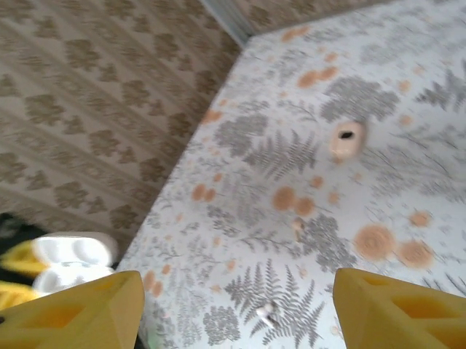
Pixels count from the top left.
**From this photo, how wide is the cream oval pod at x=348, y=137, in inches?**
1.6 inches

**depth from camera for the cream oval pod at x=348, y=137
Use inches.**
14.9 inches

